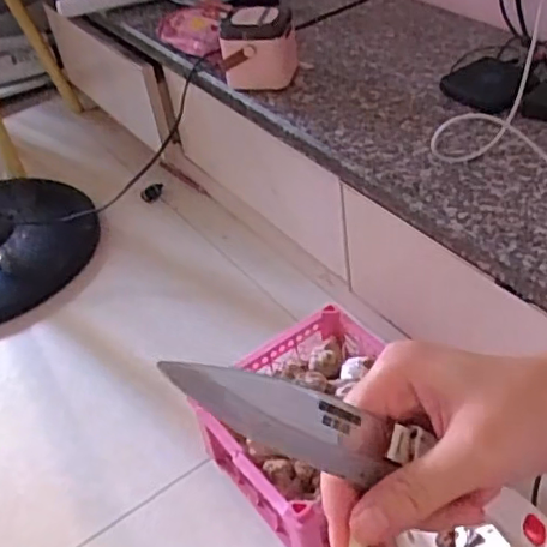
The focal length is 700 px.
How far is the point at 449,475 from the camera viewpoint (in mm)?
254

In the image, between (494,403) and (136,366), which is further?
(136,366)

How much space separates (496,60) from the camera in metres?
0.920

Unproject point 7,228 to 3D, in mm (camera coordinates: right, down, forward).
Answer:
(-469, -82, 1292)

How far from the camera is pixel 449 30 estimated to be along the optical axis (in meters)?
1.060

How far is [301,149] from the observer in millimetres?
874

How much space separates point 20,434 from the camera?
0.985 meters

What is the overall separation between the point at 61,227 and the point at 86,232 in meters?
0.048

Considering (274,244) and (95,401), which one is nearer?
(95,401)

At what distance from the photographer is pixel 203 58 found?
1049mm

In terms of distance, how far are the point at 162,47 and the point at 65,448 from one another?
0.620 m

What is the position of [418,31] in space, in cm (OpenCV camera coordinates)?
(22.9, -38.4, 108.0)

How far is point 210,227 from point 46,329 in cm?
33.8

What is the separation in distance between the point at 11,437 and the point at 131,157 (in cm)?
71.4

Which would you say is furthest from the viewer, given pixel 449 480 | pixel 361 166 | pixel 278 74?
pixel 278 74

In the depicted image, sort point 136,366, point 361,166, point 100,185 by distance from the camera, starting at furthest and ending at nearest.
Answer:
1. point 100,185
2. point 136,366
3. point 361,166

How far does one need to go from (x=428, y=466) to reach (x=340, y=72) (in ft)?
2.659

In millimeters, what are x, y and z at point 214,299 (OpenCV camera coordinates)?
(-95, 41, 1153)

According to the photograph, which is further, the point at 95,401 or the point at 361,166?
the point at 95,401

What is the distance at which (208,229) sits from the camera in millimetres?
1290

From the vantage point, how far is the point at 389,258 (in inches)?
34.38

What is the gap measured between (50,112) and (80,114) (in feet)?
0.257

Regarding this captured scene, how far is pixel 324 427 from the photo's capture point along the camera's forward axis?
0.868ft
